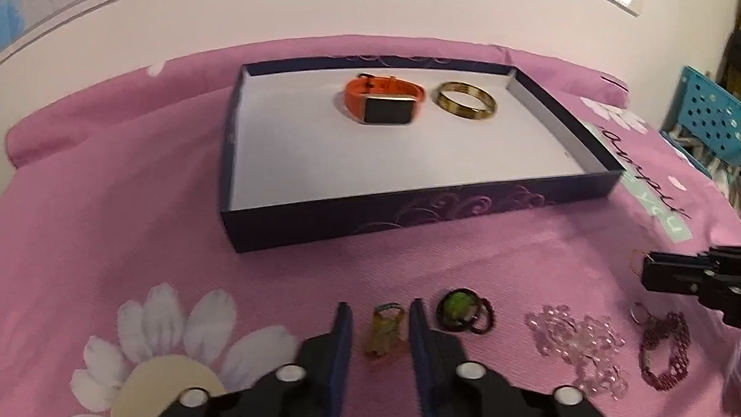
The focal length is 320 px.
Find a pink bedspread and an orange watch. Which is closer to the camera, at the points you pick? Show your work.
Pink bedspread: at (104, 266), depth: about 14.2 cm
Orange watch: at (373, 99), depth: about 22.9 cm
Comparison: 14.2 < 22.9
Closer: pink bedspread
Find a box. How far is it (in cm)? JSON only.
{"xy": [306, 173], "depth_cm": 20.4}
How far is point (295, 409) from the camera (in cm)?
6.6
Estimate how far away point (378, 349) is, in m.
0.132
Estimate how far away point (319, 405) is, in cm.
6.9
